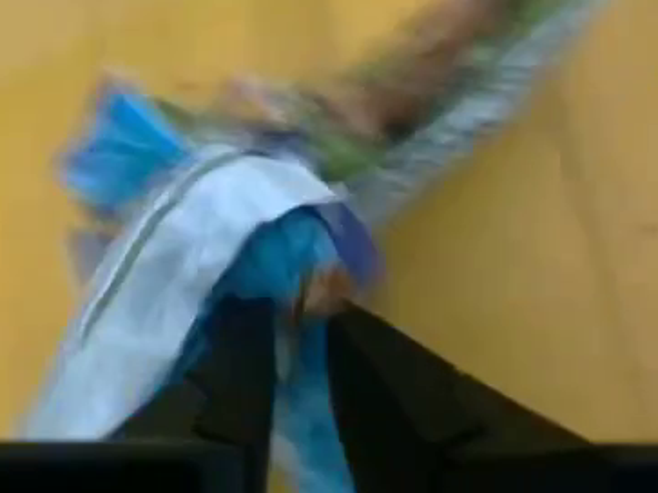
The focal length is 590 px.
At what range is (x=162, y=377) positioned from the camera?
0.099 metres

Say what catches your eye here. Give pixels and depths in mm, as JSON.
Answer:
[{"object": "blue-and-white wrapper", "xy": [205, 254], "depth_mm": 100}]

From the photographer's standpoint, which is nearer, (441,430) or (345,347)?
(441,430)

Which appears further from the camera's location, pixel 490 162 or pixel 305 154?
pixel 490 162

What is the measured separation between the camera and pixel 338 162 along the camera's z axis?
11.5 centimetres

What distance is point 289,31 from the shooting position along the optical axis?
152mm

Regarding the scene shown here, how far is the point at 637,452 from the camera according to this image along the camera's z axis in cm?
3.9

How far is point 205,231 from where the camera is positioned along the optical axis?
10.1 cm

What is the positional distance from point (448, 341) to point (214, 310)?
0.058 meters

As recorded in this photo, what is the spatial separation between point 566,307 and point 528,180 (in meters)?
0.028

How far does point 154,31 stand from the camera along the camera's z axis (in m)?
0.161

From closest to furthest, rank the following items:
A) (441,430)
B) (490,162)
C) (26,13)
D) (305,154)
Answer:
(441,430) → (305,154) → (490,162) → (26,13)

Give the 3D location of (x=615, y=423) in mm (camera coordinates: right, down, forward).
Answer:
(56, 35, 127)

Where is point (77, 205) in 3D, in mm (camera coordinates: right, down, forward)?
(-72, -11, 159)

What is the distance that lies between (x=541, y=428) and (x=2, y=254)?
15.3 cm

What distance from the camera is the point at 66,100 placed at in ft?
0.538

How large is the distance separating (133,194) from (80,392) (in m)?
0.040

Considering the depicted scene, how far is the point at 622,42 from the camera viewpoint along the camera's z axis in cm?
13.6
